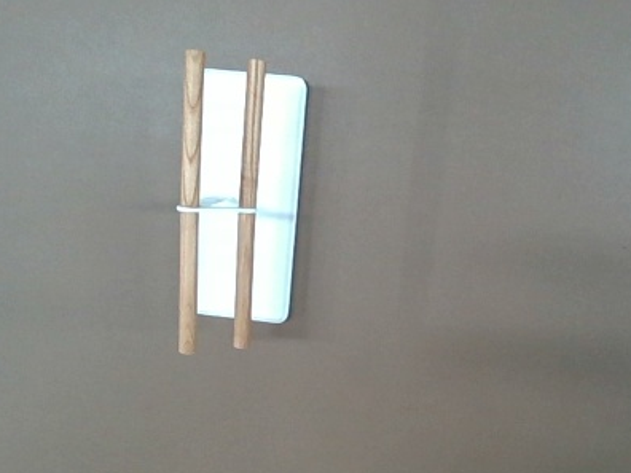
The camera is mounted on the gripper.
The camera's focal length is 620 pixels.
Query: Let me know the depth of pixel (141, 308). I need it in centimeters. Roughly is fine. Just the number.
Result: 65
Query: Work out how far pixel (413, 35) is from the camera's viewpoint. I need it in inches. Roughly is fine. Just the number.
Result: 23
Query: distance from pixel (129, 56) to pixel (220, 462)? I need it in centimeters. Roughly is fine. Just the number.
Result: 43
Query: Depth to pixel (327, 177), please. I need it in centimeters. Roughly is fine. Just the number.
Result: 61
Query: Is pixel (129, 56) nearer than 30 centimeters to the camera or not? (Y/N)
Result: N
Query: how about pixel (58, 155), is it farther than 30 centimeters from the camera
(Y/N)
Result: Y
